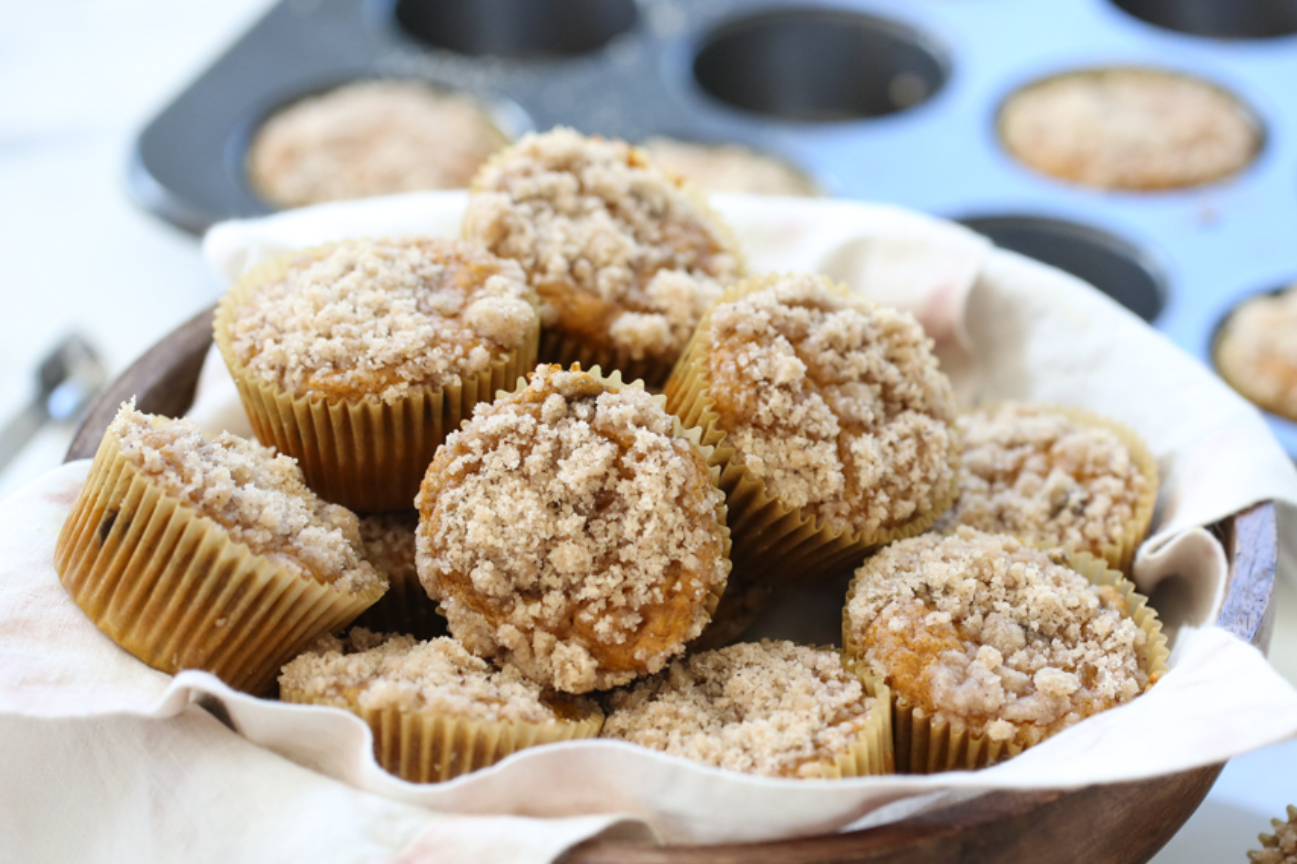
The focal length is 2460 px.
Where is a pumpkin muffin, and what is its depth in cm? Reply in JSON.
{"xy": [574, 532], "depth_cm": 48.3}
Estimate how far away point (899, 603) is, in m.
0.506
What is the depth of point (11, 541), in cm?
49.5
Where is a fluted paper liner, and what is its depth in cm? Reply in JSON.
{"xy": [187, 582], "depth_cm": 47.7}
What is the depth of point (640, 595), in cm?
48.3
